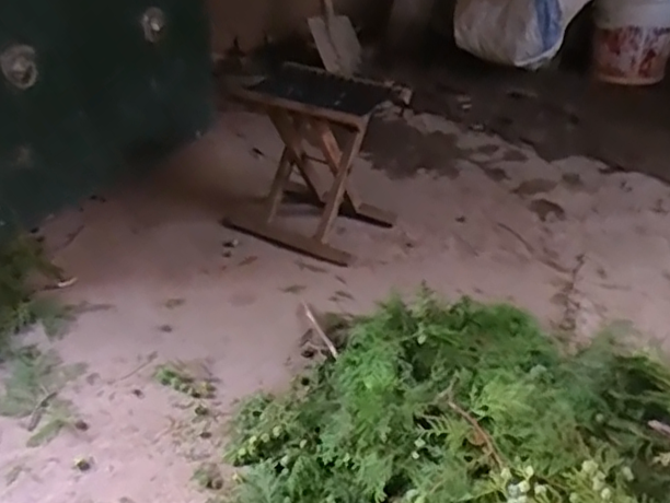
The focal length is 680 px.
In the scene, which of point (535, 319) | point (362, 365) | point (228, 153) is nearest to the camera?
point (362, 365)

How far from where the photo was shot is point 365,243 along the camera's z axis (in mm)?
1497

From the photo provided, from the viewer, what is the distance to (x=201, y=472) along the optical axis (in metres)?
0.970

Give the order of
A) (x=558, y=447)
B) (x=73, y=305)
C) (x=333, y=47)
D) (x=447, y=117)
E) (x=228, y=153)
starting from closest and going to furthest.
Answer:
(x=558, y=447) → (x=73, y=305) → (x=228, y=153) → (x=447, y=117) → (x=333, y=47)

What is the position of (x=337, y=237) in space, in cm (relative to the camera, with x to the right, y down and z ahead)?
(0.6, -3.0, 150.0)

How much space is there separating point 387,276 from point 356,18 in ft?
4.047

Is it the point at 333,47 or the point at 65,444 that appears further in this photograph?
the point at 333,47

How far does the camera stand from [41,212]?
1.521 metres

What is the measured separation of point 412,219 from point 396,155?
333 mm

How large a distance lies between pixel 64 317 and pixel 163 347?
22.8 cm

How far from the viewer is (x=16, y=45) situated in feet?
3.683

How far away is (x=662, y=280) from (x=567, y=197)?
1.263ft

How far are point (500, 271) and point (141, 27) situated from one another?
875 mm

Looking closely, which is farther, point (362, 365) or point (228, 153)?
point (228, 153)

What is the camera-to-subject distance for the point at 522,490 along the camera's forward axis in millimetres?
751

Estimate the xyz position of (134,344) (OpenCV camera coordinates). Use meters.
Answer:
(-0.363, 0.169, 1.220)

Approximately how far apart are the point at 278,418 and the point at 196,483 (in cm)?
14.7

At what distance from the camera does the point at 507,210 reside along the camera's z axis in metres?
1.616

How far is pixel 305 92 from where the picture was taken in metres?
1.378

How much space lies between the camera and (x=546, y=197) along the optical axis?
1.668 metres

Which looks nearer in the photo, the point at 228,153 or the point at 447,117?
the point at 228,153

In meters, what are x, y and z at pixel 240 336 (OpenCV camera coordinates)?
(-0.172, 0.154, 1.227)

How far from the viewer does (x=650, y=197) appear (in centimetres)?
163.2
